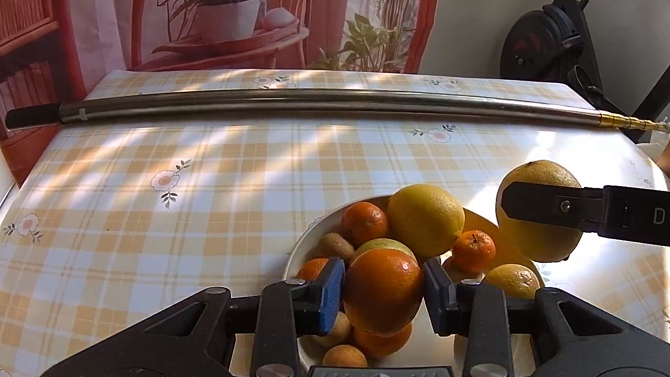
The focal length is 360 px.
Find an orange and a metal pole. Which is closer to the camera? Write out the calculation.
Orange: at (384, 296), depth ≈ 12.9 cm
Metal pole: at (311, 102), depth ≈ 43.9 cm
Depths: 12.9 < 43.9
Answer: orange
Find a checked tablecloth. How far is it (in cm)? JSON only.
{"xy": [233, 201], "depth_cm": 31.5}
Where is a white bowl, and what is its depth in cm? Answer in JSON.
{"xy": [303, 240], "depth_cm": 26.0}
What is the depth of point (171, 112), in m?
0.400
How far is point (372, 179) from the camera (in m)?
0.370
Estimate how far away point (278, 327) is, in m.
0.077
